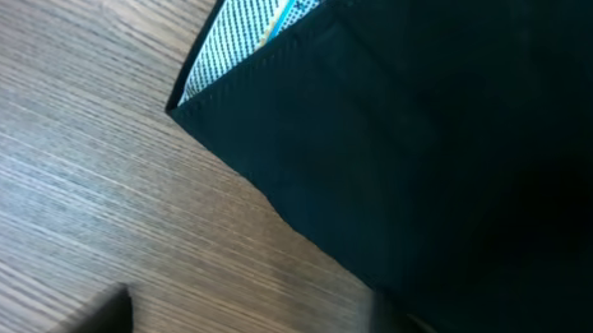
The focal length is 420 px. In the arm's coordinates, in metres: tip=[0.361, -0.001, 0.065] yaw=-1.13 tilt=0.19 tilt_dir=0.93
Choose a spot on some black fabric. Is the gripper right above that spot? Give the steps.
Black fabric: pixel (436, 124)
Where the gripper would land: (264, 213)
Error right in the image ≈ 0.051 m
Error up in the image ≈ 0.035 m
Image right, in the arm's axes = (cos(yaw), sin(yaw)) = (cos(-1.13), sin(-1.13)) = (0.427, -0.904)
Image up, in the arm's axes = (-sin(yaw), cos(yaw)) = (0.904, 0.427)
Move = error right * image right + error up * image up = 0.051 * (0.427, -0.904) + 0.035 * (0.904, 0.427) = (0.053, -0.031) m
New position = tip + move = (0.361, -0.001) + (0.053, -0.031) = (0.414, -0.032) m
Length of the move = sqrt(0.053^2 + (-0.031)^2) = 0.061 m
Lined up (within 0.02 m)? 0.061 >= 0.02, so no
